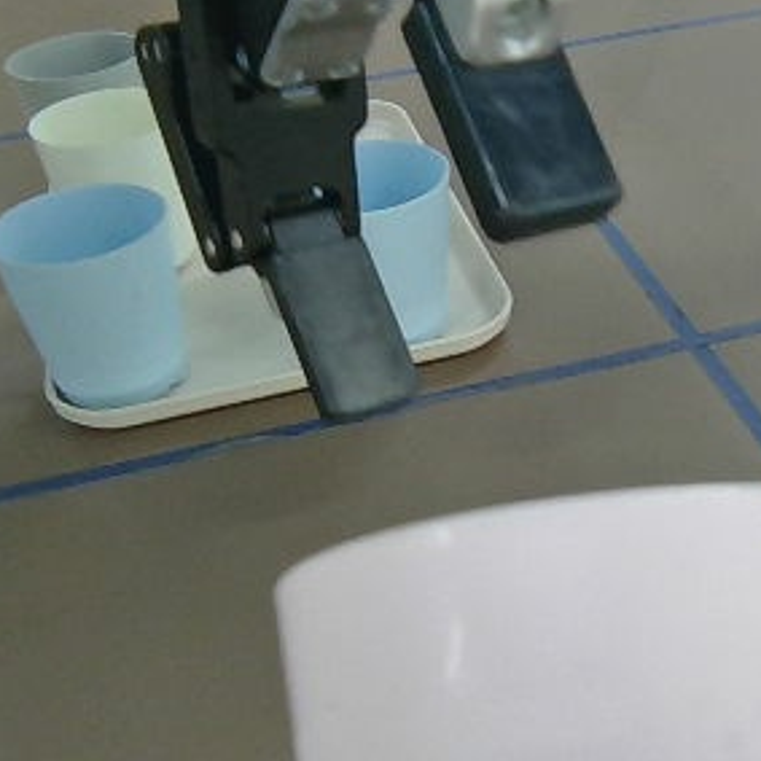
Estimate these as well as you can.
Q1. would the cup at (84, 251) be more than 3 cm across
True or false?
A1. True.

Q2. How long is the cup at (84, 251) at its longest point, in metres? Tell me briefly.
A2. The object referred to as the cup at (84, 251) is roughly 0.093 m long.

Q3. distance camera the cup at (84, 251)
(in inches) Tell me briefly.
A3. Looking through the camera, the cup at (84, 251) is about 20.9 in away.

